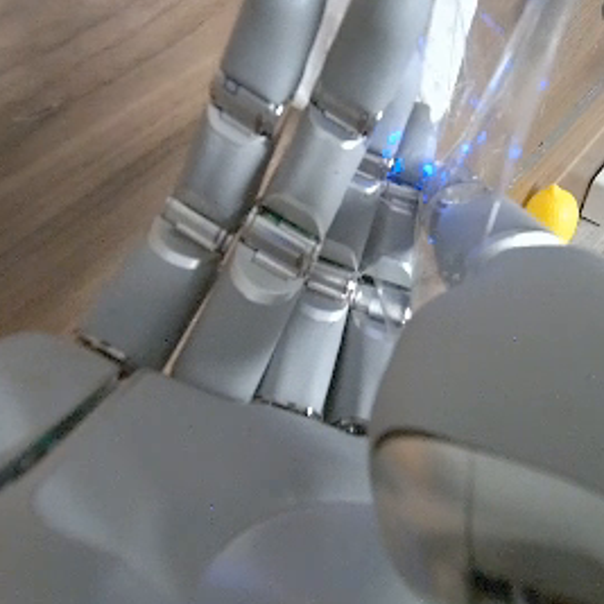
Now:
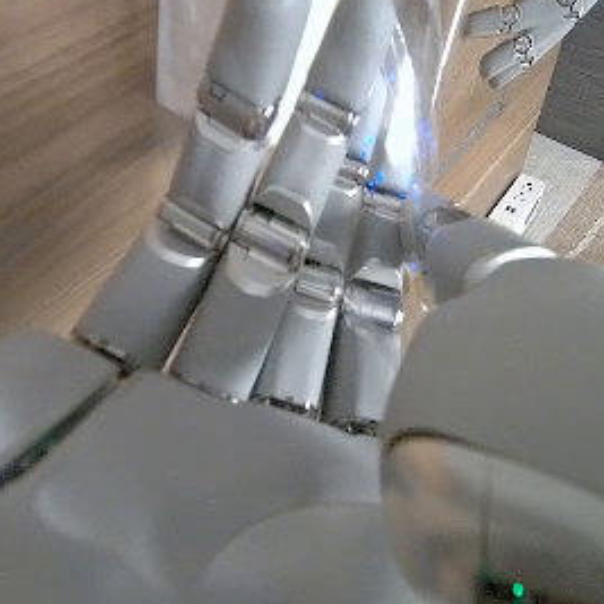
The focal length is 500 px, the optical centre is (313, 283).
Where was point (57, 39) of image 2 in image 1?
hidden
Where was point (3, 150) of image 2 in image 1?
hidden
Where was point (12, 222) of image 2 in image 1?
hidden
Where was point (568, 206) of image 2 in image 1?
out of view
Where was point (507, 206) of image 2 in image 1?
out of view
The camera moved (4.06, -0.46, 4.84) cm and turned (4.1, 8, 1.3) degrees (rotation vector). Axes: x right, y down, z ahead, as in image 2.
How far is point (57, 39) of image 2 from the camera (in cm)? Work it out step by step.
In image 1: hidden, so can't triangulate
Depth: about 15.9 cm
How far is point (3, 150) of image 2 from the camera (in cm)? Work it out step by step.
In image 1: hidden, so can't triangulate
Depth: about 16.0 cm
